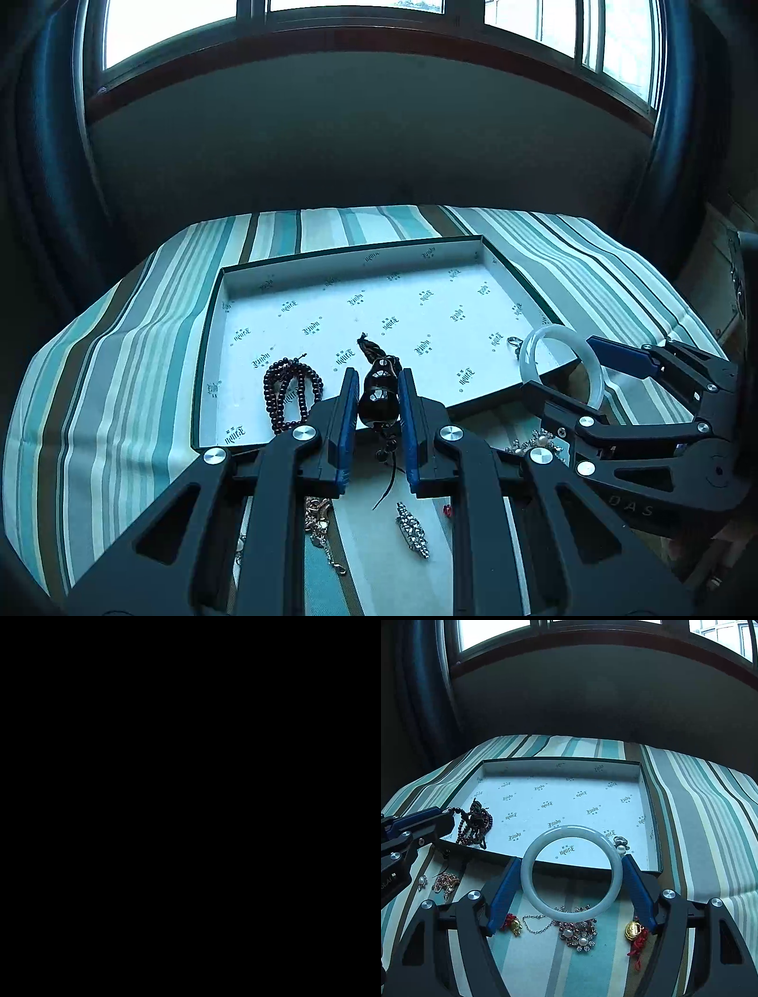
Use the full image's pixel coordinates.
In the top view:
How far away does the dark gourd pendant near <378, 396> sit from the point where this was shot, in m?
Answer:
approximately 0.111 metres
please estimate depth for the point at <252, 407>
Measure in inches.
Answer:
approximately 8.5 inches
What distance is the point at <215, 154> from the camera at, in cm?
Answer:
approximately 57.5 centimetres
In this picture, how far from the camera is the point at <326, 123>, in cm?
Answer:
approximately 59.6 centimetres
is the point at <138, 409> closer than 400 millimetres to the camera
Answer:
yes
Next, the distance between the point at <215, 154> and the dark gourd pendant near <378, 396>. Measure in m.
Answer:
approximately 0.752 metres
